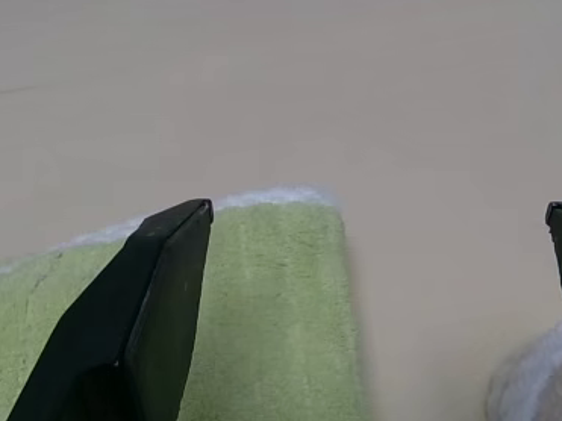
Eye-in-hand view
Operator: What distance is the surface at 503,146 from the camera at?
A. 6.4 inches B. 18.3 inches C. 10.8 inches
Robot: C.
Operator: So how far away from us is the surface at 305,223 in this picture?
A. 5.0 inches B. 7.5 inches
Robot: B.
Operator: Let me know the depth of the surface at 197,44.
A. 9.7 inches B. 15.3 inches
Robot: B.
